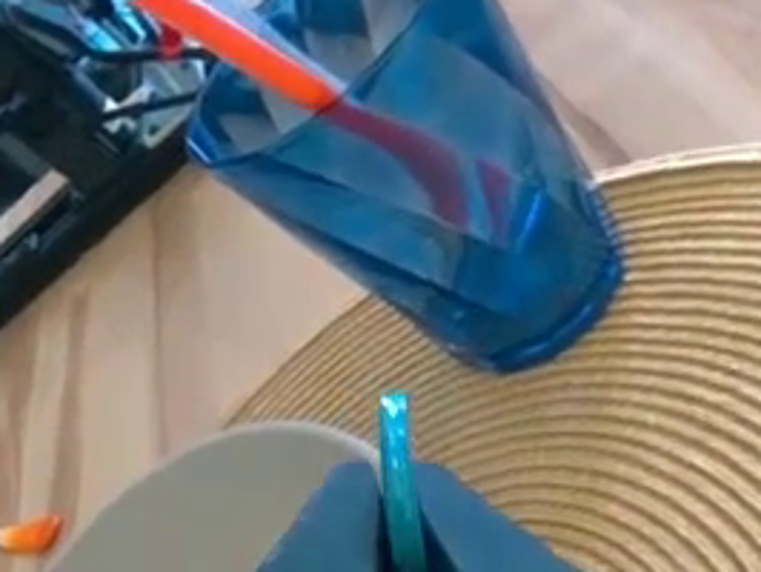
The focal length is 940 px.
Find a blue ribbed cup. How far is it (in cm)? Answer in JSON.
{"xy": [427, 178], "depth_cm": 22.7}
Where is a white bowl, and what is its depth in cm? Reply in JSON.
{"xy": [167, 550], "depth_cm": 26.8}
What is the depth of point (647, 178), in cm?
29.6
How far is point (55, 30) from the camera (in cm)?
53.2
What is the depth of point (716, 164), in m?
0.280
